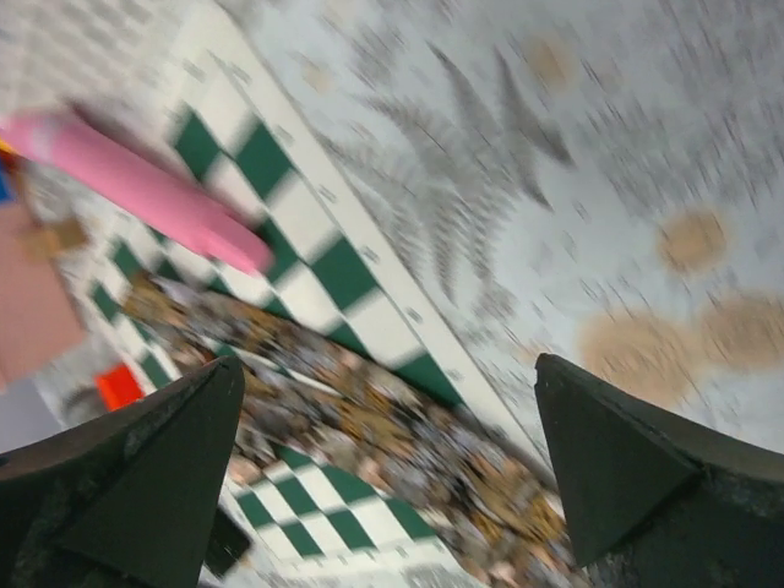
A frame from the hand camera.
the pink marker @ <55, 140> offset from the gripper tips along pointing direction: 20.2 centimetres
the pink marker lateral offset relative to the gripper: left: 20.7 centimetres
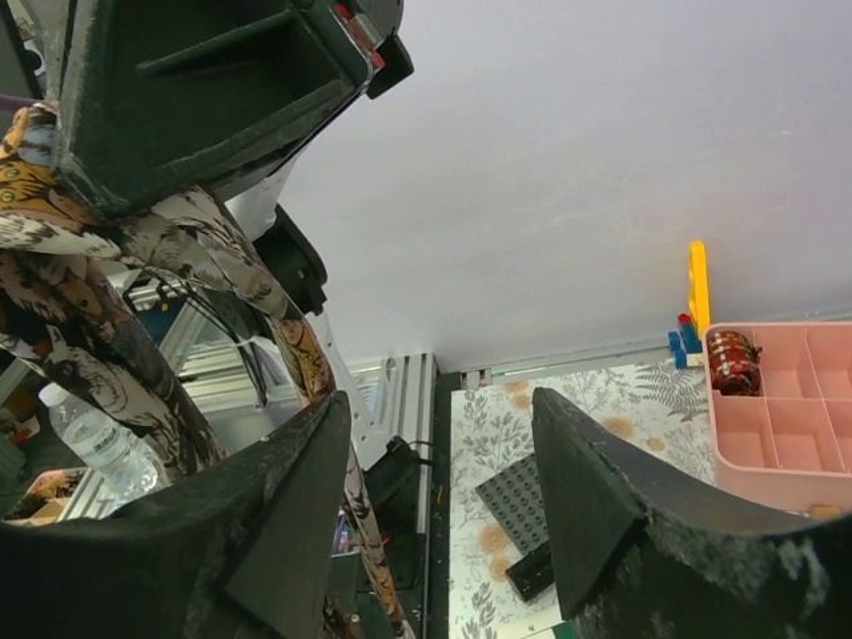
the fabric @ <32, 286> lateral offset relative to the gripper: left: 7.7 centimetres
